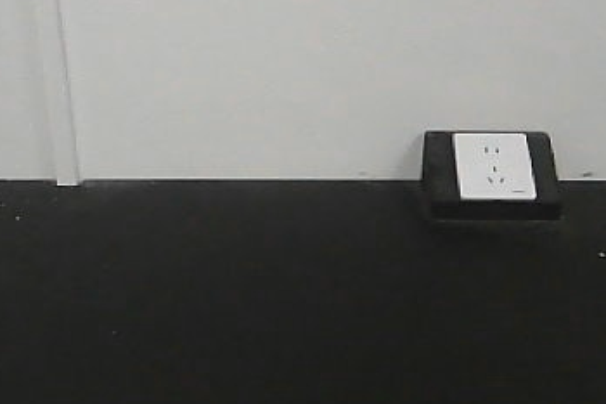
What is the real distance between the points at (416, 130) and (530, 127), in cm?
13.5
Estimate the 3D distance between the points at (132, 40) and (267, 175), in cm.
23.2
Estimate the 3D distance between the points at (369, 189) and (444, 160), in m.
0.106
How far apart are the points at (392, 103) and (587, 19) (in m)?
0.240
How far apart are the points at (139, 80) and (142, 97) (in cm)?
2.2
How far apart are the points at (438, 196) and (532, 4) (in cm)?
24.0
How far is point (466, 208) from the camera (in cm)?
95.7
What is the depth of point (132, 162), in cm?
104.5
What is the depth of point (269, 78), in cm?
100.0
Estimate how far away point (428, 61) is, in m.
0.984
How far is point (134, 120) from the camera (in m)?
1.023
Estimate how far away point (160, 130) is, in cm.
103.1
